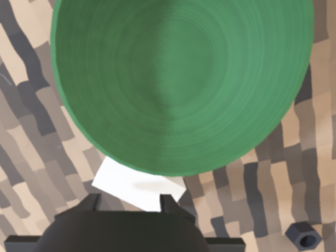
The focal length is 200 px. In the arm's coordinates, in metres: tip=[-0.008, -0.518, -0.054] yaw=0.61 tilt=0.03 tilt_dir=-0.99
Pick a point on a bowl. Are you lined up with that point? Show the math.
Bowl: pixel (181, 48)
Where the gripper would land: (131, 183)
Gap right in the image ≈ 0.039 m
Gap up in the image ≈ 0.110 m
Image right, in the arm's axes = (cos(yaw), sin(yaw)) = (cos(0.61), sin(0.61)) = (0.820, 0.573)
Image up, in the arm's axes = (-sin(yaw), cos(yaw)) = (-0.573, 0.820)
Move = gap right × image right + gap up × image up = 0.039 × (0.820, 0.573) + 0.110 × (-0.573, 0.820) = (-0.031, 0.113) m
Target = tip + move = (-0.008, -0.518) + (-0.031, 0.113) = (-0.039, -0.405) m
Length of the move = √((-0.031)² + 0.113²) = 0.117 m
Lined up (within 0.02 m)? 0.117 ≥ 0.02, so no
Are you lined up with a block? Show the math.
Block: pixel (136, 185)
Where the gripper would land: (131, 183)
Gap right in the image ≈ 0.004 m
Gap up in the image ≈ -0.001 m
Image right, in the arm's axes = (cos(yaw), sin(yaw)) = (cos(0.61), sin(0.61)) = (0.820, 0.573)
Image up, in the arm's axes = (-sin(yaw), cos(yaw)) = (-0.573, 0.820)
Move = gap right × image right + gap up × image up = 0.004 × (0.820, 0.573) + (-0.001) × (-0.573, 0.820) = (0.004, 0.001) m
Target = tip + move = (-0.008, -0.518) + (0.004, 0.001) = (-0.004, -0.517) m
Length of the move = √(0.004² + 0.001²) = 0.004 m
Lined up (within 0.02 m)? 0.004 < 0.02, so yes
